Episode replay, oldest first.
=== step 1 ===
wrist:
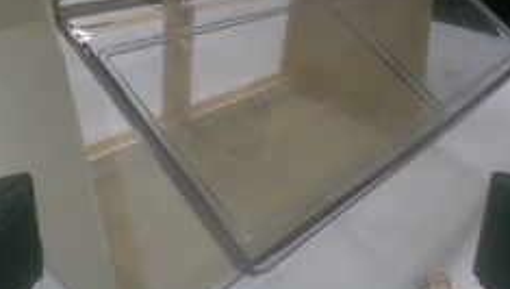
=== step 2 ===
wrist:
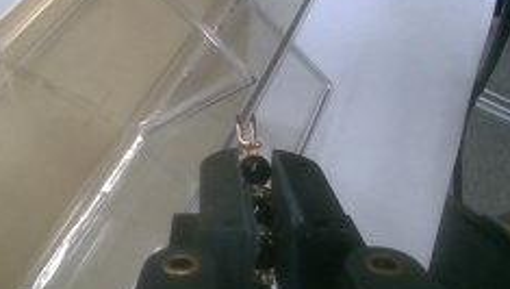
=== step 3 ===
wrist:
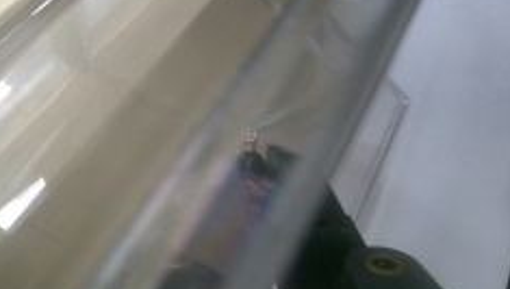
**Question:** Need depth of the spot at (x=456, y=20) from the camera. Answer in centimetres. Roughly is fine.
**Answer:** The spot at (x=456, y=20) appears at a camera distance of 51 centimetres.

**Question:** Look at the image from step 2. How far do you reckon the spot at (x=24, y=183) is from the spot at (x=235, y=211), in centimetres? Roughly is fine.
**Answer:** Measured in 3D, the distance from the spot at (x=24, y=183) to the spot at (x=235, y=211) is 15 centimetres.

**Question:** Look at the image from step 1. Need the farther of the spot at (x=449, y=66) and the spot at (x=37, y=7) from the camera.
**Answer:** Looking at the spot at (x=449, y=66) and the spot at (x=37, y=7), the one further back is the spot at (x=449, y=66).

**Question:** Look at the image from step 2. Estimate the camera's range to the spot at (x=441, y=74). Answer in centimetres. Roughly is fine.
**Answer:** The spot at (x=441, y=74) is at a depth of 49 centimetres.

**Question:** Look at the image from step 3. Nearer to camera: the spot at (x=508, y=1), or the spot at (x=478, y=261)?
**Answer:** Between the spot at (x=508, y=1) and the spot at (x=478, y=261), the one that comes first in depth is the spot at (x=478, y=261).

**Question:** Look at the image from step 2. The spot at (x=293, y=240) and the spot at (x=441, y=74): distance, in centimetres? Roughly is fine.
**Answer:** Straight-line distance, the spot at (x=293, y=240) to the spot at (x=441, y=74): 45 centimetres.

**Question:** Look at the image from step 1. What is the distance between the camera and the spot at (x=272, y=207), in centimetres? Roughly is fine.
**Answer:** The distance from the camera to the spot at (x=272, y=207) is 14 centimetres.

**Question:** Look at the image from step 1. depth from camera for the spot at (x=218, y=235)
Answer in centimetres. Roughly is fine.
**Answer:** In camera coordinates, the spot at (x=218, y=235) has a depth of 12 centimetres.

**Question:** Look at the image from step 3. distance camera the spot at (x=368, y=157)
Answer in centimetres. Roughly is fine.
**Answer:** Looking through the camera, the spot at (x=368, y=157) is about 40 centimetres away.

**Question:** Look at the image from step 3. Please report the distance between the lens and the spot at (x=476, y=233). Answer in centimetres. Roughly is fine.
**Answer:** The camera sees the spot at (x=476, y=233) at a depth of 38 centimetres.

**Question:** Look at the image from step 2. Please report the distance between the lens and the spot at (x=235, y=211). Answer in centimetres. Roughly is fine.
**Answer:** The range from the camera to the spot at (x=235, y=211) is 8 centimetres.

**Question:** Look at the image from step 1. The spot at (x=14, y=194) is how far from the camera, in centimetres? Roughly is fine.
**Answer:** The distance between the camera and the spot at (x=14, y=194) comes out to 8 centimetres.

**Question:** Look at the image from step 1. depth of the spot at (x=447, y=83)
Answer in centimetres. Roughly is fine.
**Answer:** The spot at (x=447, y=83) has a depth from the camera of 23 centimetres.

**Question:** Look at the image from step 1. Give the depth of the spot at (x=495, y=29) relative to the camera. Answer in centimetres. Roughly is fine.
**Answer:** From the look of it, the spot at (x=495, y=29) is 30 centimetres from the camera.

